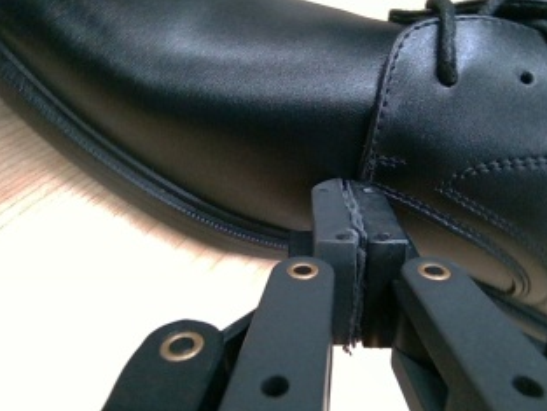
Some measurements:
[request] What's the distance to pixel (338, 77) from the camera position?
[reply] 0.098 m
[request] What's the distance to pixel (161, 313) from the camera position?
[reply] 0.123 m
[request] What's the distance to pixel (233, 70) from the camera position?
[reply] 0.101 m
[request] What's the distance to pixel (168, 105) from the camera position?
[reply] 0.101 m
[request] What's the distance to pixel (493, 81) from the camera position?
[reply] 0.091 m
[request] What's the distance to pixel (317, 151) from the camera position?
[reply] 0.102 m
